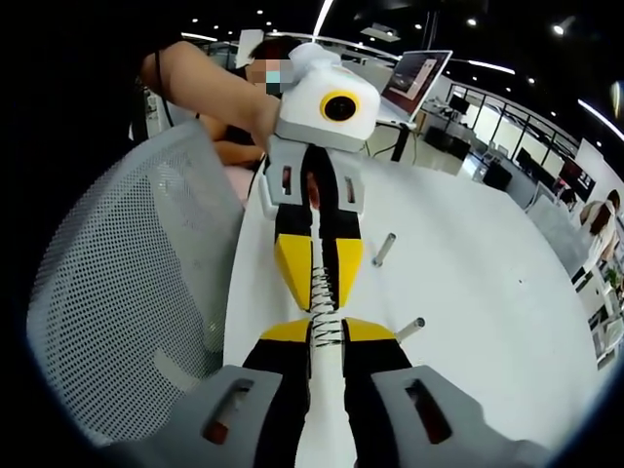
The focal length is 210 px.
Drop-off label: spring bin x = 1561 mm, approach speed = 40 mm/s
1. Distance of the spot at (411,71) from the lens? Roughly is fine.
18 inches
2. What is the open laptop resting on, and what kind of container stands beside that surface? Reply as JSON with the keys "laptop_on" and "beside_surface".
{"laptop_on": "white table", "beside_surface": "grey mesh basket"}
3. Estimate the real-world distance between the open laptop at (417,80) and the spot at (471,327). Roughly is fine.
23 inches
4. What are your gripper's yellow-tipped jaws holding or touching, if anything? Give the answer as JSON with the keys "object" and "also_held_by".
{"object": "metal coil spring", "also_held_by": "the opposite gripper with yellow tips"}
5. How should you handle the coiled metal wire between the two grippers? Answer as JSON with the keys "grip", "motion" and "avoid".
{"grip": "gentle but secure", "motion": "slow and steady, keeping both ends in line", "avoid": "overstretching it or letting it snap loose"}
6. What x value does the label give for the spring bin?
1561 mm
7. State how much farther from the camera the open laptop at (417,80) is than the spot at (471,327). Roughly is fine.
7 inches
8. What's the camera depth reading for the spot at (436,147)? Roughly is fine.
156 inches
